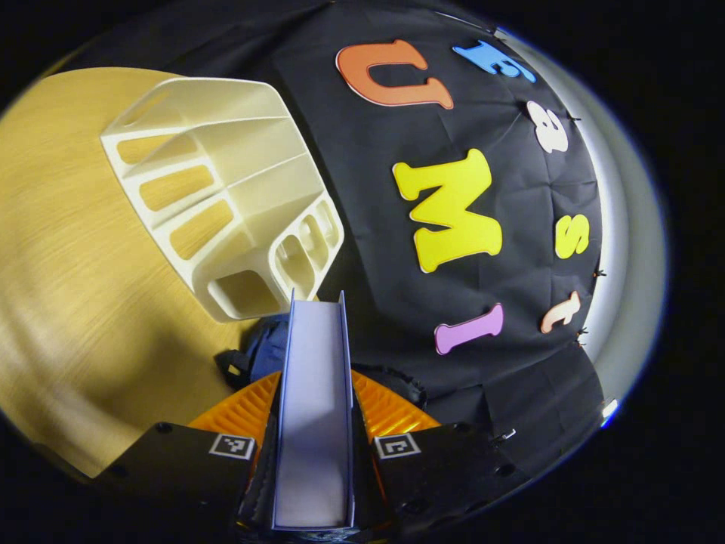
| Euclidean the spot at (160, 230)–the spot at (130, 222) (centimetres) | 5 |
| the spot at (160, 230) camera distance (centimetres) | 22 |
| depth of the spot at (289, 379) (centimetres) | 11 |
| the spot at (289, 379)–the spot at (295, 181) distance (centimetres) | 37 |
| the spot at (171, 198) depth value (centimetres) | 24 |
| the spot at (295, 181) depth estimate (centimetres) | 38 |
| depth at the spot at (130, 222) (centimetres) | 17 |
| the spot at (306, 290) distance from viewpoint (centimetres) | 30 |
